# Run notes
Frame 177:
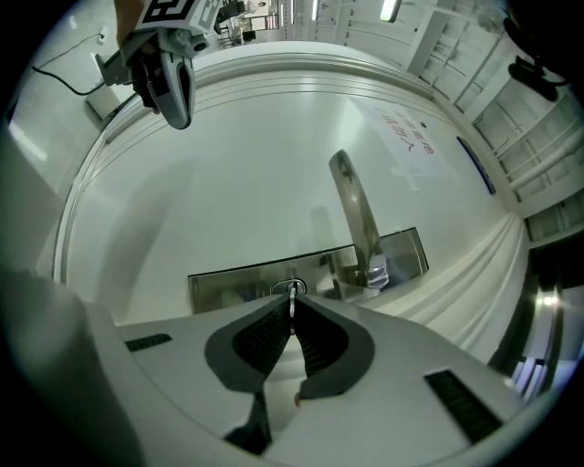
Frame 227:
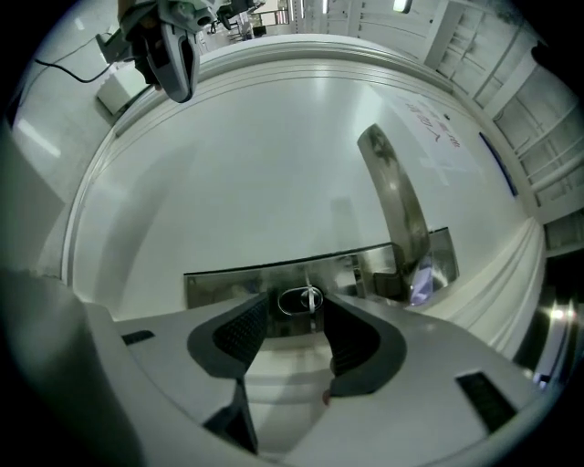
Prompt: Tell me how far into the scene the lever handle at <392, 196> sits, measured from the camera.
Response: 0.084m

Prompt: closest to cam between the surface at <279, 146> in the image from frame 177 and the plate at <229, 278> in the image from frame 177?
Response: the plate at <229, 278> in the image from frame 177

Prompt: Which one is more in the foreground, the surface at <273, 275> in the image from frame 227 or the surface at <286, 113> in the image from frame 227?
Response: the surface at <273, 275> in the image from frame 227

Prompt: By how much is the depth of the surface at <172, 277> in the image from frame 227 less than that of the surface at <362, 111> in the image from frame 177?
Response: 0.140m

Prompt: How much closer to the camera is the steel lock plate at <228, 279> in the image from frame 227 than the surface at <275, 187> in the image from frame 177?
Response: 0.072m

